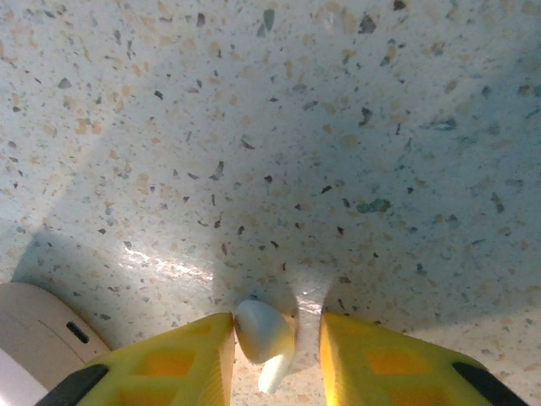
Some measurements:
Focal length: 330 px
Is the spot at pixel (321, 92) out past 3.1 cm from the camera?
yes
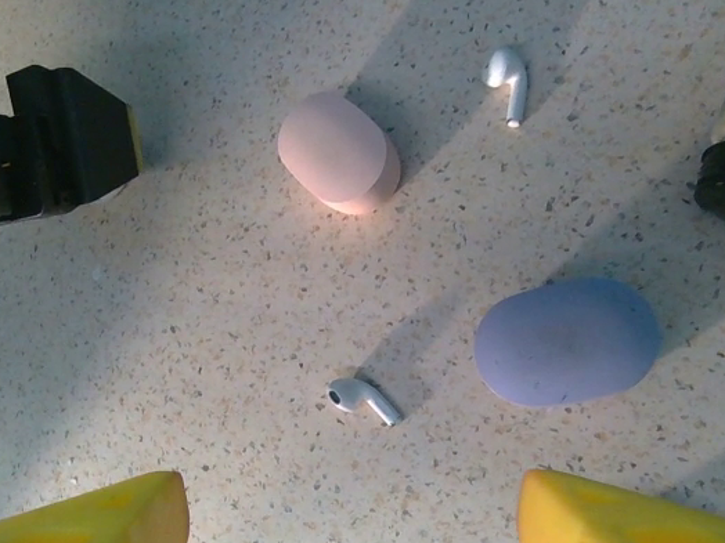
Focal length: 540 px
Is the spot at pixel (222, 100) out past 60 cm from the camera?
no
